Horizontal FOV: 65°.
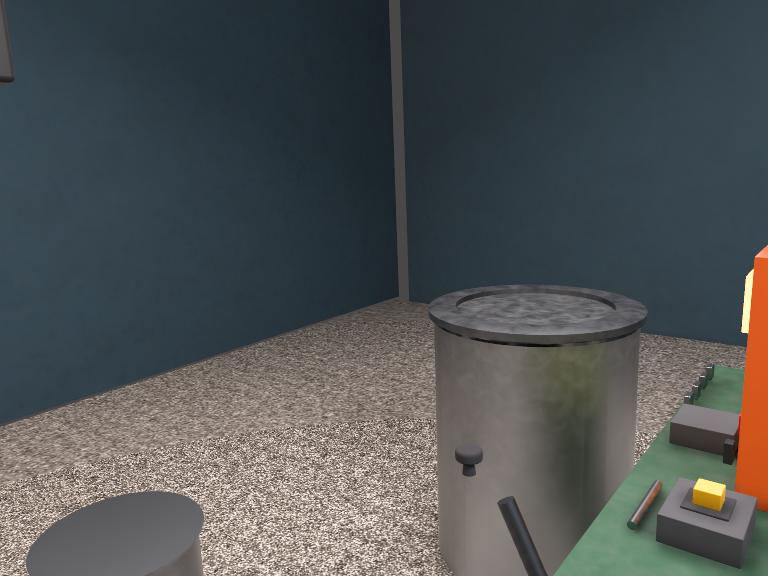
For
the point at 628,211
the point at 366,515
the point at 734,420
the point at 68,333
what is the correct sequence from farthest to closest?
the point at 628,211
the point at 68,333
the point at 366,515
the point at 734,420

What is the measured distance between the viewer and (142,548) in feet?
5.622

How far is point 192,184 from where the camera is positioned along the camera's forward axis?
465.5cm

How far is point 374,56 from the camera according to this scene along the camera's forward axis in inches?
242.74

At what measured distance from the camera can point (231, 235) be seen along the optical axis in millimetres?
4987

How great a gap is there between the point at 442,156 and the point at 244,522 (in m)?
4.296

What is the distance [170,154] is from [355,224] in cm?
216.0

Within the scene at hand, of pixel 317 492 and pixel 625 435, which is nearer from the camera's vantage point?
pixel 625 435

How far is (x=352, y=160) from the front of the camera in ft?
19.868

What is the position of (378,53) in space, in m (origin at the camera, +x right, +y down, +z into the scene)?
(-0.056, -2.403, 6.209)

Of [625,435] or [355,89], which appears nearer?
[625,435]

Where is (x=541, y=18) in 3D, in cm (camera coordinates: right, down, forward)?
(134.4, -230.0, 517.1)

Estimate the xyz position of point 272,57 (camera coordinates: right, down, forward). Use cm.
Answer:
(-94.6, -195.6, 514.3)

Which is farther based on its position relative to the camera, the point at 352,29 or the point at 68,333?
the point at 352,29

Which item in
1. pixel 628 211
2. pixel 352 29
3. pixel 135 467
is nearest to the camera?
pixel 135 467

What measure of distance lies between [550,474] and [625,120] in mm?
3822

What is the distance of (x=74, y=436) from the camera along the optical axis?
3.532 m

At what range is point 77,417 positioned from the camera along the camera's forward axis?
3.808 m

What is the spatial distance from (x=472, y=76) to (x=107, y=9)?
10.277 feet

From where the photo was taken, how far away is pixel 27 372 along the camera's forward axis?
385.0 centimetres

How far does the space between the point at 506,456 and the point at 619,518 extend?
94.0 cm

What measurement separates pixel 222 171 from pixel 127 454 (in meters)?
2.422

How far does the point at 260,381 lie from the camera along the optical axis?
4.321 meters
